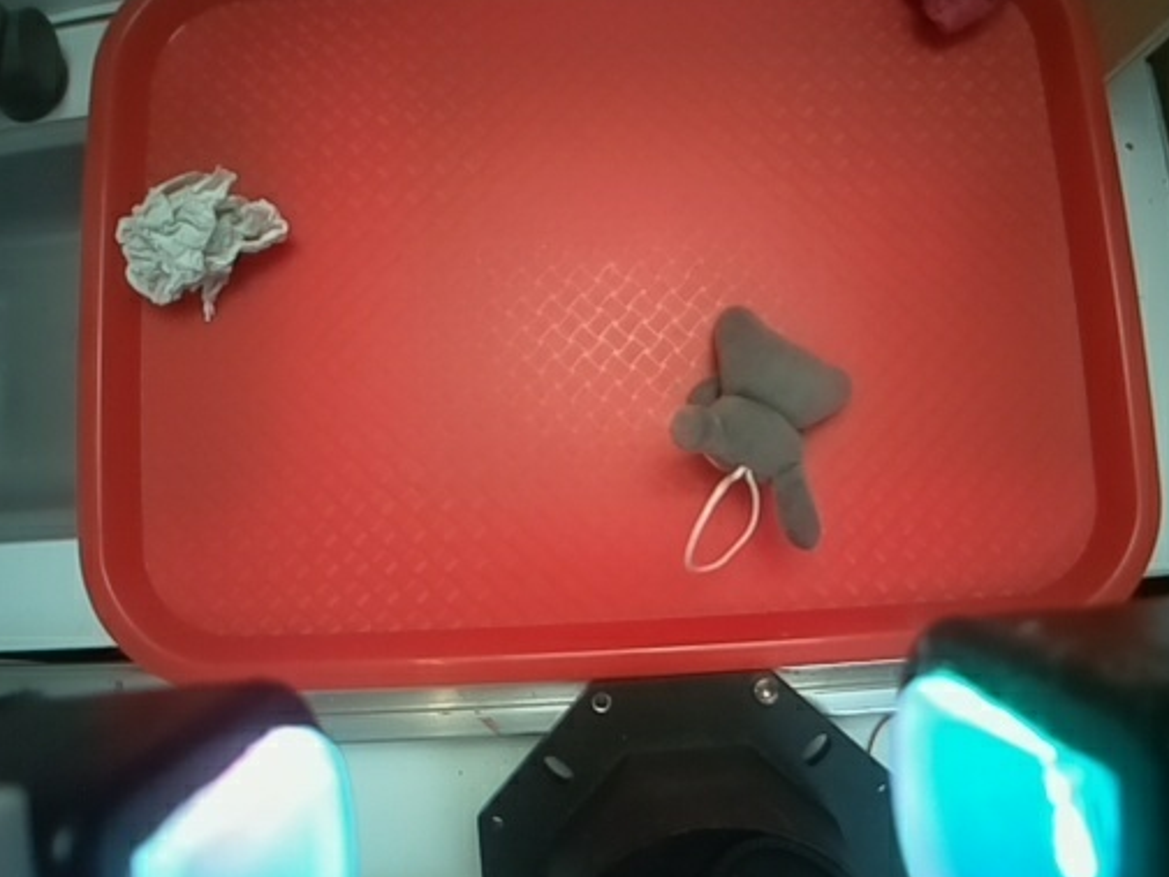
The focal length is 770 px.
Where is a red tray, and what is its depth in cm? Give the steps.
Position in the image: (600, 593)
Opposite edges: (81, 321), (1130, 269)
Apparent size = √((1130 − 81)² + (321 − 269)²) = 1050 px
Real size ≈ 42.3 cm
Depth = focal length × real size ÷ apparent size = 770 × 42.3 ÷ 1050 = 31.0 cm
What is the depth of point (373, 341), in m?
0.303
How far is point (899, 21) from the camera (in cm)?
31.8
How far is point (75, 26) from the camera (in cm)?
32.2
